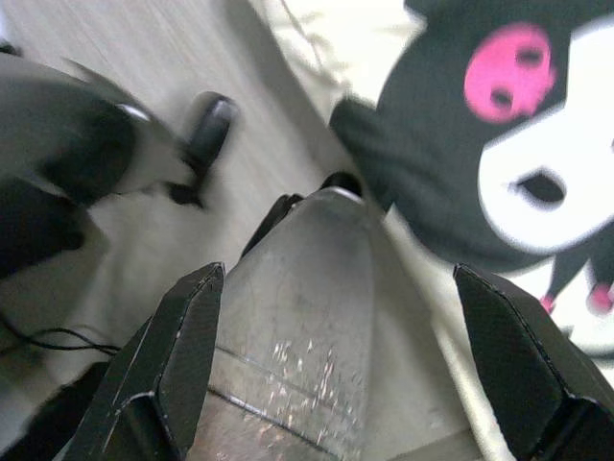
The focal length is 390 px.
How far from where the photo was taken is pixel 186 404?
8.0cm

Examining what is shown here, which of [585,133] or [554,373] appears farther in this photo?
[585,133]

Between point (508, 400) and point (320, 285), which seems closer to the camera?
point (508, 400)

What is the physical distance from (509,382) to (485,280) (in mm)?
24

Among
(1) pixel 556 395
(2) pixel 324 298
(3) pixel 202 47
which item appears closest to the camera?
(1) pixel 556 395

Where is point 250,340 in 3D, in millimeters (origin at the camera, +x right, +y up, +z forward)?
(-19, -38, 125)

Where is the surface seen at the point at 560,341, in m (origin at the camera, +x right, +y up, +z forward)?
(0.050, -0.024, 0.077)

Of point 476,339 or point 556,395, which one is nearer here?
point 556,395

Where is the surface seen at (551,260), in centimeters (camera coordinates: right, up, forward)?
(11.3, -1.8, 18.1)

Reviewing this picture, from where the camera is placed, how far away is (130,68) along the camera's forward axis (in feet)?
1.96

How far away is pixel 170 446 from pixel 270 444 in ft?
0.14

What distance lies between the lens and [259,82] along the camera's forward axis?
59.7 cm

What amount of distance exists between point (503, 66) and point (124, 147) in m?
0.29

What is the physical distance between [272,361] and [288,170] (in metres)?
0.53

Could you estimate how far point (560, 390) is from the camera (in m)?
0.07

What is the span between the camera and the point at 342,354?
145 mm

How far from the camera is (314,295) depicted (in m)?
0.16

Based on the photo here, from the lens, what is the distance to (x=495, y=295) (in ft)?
0.30

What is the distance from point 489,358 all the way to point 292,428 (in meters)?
0.06

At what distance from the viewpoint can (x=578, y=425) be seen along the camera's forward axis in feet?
0.23

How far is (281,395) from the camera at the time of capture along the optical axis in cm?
12.0

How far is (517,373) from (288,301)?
0.08 m

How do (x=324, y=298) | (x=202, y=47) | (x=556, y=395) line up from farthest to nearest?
(x=202, y=47), (x=324, y=298), (x=556, y=395)
